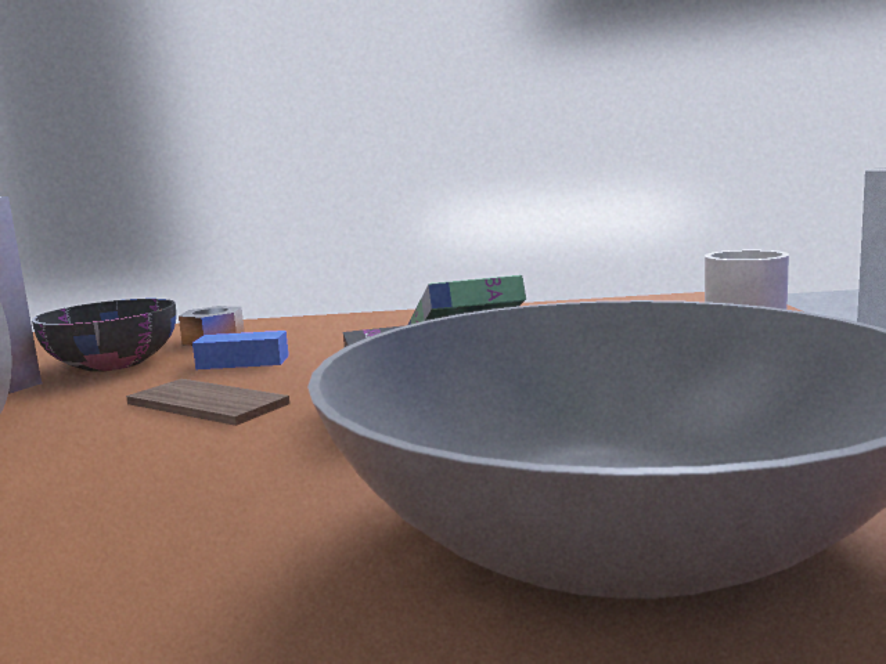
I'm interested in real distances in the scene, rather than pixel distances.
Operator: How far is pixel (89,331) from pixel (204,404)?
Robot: 5 inches
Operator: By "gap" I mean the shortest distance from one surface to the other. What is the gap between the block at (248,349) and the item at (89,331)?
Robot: 1 inch
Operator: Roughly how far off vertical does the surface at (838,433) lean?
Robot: 38°
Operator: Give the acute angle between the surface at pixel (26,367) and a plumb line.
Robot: 0°
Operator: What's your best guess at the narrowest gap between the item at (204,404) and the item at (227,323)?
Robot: 4 inches
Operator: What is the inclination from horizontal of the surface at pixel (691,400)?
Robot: 46°
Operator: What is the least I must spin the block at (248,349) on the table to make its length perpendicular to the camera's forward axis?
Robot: 1°
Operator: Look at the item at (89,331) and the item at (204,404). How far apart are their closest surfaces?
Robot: 2 inches
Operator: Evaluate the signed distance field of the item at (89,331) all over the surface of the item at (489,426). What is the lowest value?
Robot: 9 inches
